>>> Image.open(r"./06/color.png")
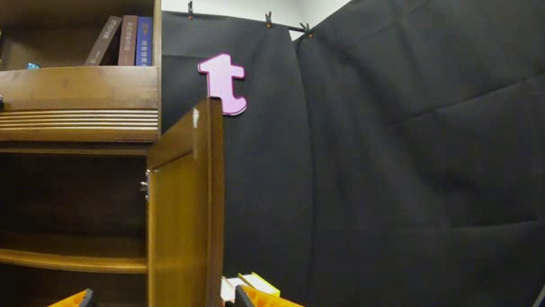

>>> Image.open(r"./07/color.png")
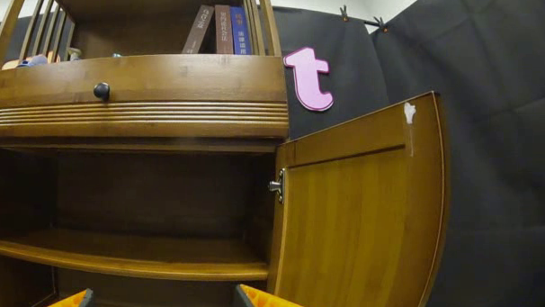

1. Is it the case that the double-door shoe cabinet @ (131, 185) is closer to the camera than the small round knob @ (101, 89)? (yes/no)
no
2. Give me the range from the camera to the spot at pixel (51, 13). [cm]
I'd say 61.5 cm.
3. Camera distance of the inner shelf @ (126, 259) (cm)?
The inner shelf @ (126, 259) sits about 40.9 cm away.
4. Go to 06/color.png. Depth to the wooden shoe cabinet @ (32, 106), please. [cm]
Roughly 32.8 cm from the viewpoint.
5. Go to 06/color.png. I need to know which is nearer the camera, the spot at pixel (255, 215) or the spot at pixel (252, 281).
The spot at pixel (252, 281), I think.
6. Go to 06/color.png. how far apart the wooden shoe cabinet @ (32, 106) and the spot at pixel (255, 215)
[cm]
Approximately 82.5 cm.
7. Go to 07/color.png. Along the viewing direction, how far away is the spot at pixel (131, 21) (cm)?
It's 78.5 cm away.
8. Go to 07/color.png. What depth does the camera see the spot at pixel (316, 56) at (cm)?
The depth is 110.1 cm.
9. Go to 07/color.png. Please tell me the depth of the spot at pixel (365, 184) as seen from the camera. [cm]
Somewhere near 24.2 cm.
